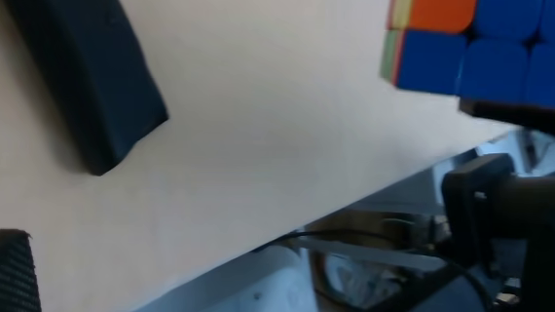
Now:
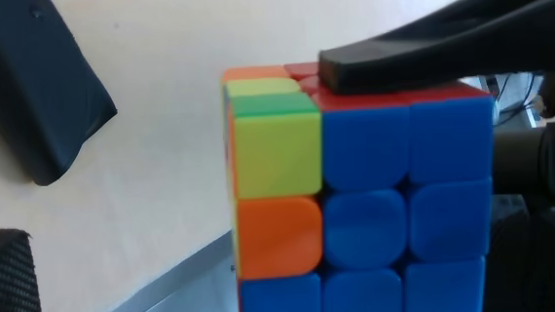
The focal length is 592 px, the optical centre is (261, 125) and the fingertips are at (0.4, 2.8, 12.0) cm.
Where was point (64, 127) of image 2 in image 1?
[123, 122]
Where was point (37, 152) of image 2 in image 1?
[96, 142]
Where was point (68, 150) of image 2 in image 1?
[124, 144]
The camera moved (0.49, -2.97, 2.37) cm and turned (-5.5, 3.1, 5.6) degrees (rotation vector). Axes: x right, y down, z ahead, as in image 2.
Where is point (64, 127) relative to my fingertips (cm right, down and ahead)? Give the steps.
Same point in image 1: (123, 122)
Lens distortion: small
Corrected for the turn = (123, 122) rotated by (5.5, -3.1, -5.6) degrees = (86, 80)
Parallax in y = 80 - 127 = -47 px
Pixels from centre = 80 - 125 = -45 px
Depth = (focal length × move down - pixels from centre × move ahead) / parallax = (592 × (-2.97) - (-45) × 2.37) / (-47) = (-1758.24 - (-106.65)) / (-47) = -1651.59 / (-47) = 35.1 cm
Right of the camera = (x - centre x) × depth / focal length = (64 - 261) × 35.1 / 592 = -11.7 cm
Down from the camera = (y - centre y) × depth / focal length = (127 - 125) × 35.1 / 592 = 0.1 cm
Offset = (right, down, depth) - fingertips = (-11.7, 0.1, 35.1) - (0.4, 2.8, 12.0) = (-12.1, -2.7, 23.1) cm
Between the fingers? no
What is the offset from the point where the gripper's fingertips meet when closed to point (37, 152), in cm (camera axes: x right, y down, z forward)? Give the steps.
Same point in image 1: (96, 142)
Lens distortion: small
Corrected for the turn = (96, 142) rotated by (5.5, -3.1, -5.6) degrees = (61, 103)
Parallax in y = 103 - 152 = -49 px
Pixels from centre = 103 - 125 = -22 px
Depth = (focal length × move down - pixels from centre × move ahead) / parallax = (592 × (-2.97) - (-22) × 2.37) / (-49) = (-1758.24 - (-52.14)) / (-49) = -1706.1 / (-49) = 34.8 cm
Right of the camera = (x - centre x) × depth / focal length = (37 - 261) × 34.8 / 592 = -13.2 cm
Down from the camera = (y - centre y) × depth / focal length = (152 - 125) × 34.8 / 592 = 1.6 cm
Offset = (right, down, depth) - fingertips = (-13.2, 1.6, 34.8) - (0.4, 2.8, 12.0) = (-13.6, -1.2, 22.8) cm
Between the fingers? no
